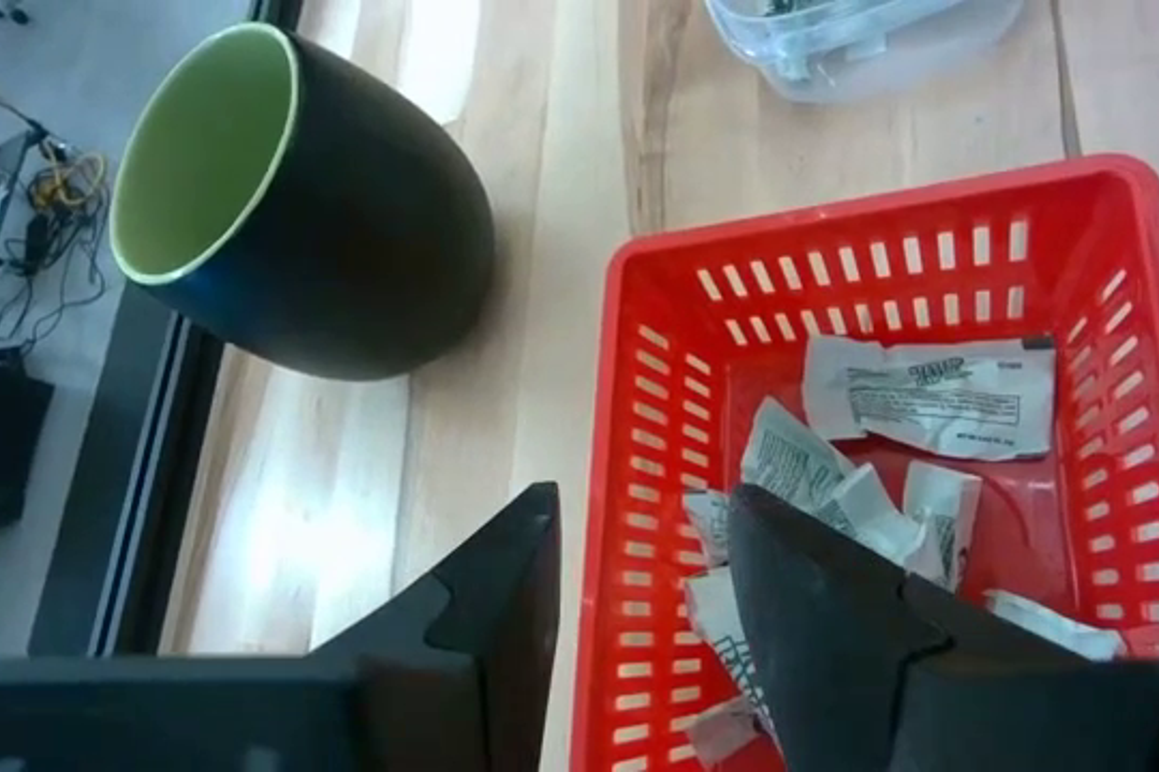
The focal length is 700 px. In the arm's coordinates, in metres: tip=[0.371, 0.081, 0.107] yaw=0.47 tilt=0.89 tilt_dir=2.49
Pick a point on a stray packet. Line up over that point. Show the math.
Stray packet: pixel (956, 397)
Spot straight below the gripper: (794, 596)
Error right in the image ≈ 0.049 m
Error up in the image ≈ 0.044 m
Image right, in the arm's axes = (cos(yaw), sin(yaw)) = (cos(0.47), sin(0.47)) = (0.892, 0.453)
Image up, in the arm's axes = (-sin(yaw), cos(yaw)) = (-0.453, 0.892)
Move = error right · image right + error up · image up = 0.049 · (0.892, 0.453) + 0.044 · (-0.453, 0.892) = (0.024, 0.061) m
Target = tip + move = (0.371, 0.081) + (0.024, 0.061) = (0.395, 0.142) m
Length of the move = √(0.024² + 0.061²) = 0.066 m
Lined up to begin with (within 0.02 m)? 0.066 ≥ 0.02, so no
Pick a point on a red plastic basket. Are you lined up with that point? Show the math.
Red plastic basket: pixel (1018, 254)
Spot straight below the gripper: (794, 596)
Error right in the image ≈ 0.067 m
Error up in the image ≈ 0.065 m
Image right, in the arm's axes = (cos(yaw), sin(yaw)) = (cos(0.47), sin(0.47)) = (0.892, 0.453)
Image up, in the arm's axes = (-sin(yaw), cos(yaw)) = (-0.453, 0.892)
Move = error right · image right + error up · image up = 0.067 · (0.892, 0.453) + 0.065 · (-0.453, 0.892) = (0.030, 0.088) m
Target = tip + move = (0.371, 0.081) + (0.030, 0.088) = (0.401, 0.169) m
Length of the move = √(0.030² + 0.088²) = 0.093 m
Lined up (within 0.02 m)? 0.093 ≥ 0.02, so no
